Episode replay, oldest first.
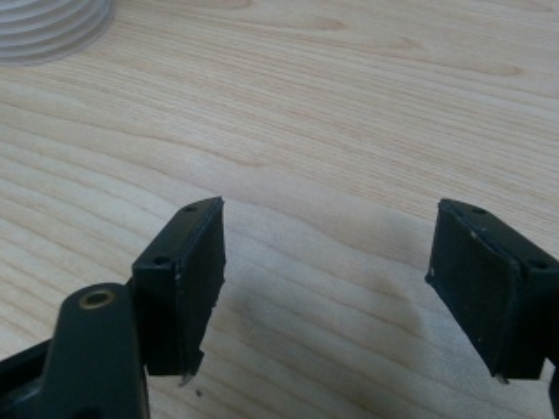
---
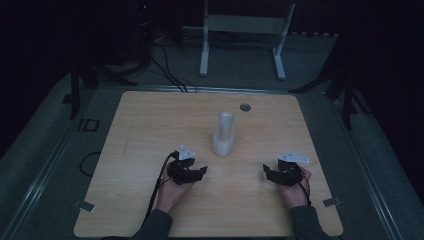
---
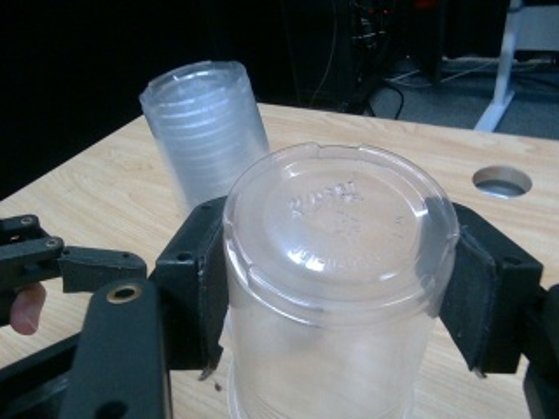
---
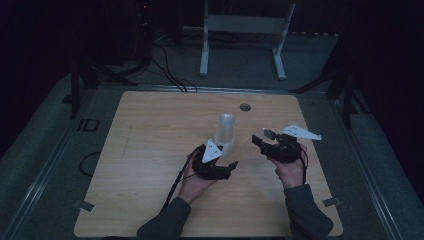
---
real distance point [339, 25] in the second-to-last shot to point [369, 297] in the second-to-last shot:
1.57 metres
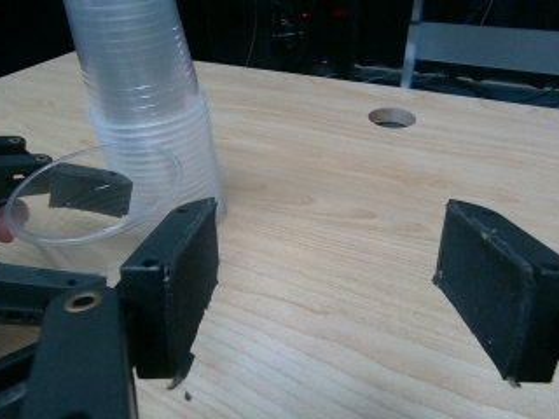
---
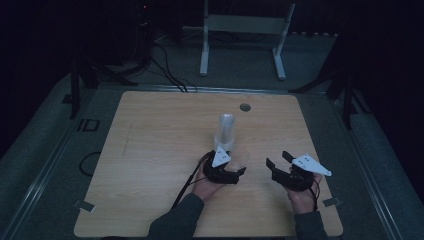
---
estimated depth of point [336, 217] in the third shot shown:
0.08 metres
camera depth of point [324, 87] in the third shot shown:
1.60 metres
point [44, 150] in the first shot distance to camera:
0.14 metres
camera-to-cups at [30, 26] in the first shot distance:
0.16 metres
